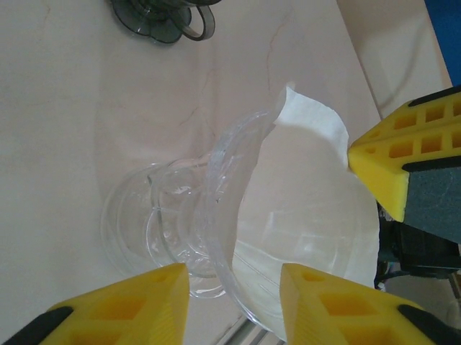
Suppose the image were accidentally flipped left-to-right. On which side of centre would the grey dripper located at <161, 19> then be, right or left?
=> right
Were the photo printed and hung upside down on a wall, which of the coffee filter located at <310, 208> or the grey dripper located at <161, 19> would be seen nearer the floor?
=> the grey dripper
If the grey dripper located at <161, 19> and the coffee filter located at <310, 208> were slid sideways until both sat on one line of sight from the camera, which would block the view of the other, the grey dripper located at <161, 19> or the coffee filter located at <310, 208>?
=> the coffee filter
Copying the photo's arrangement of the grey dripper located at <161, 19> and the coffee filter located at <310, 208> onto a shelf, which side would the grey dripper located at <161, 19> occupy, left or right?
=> left
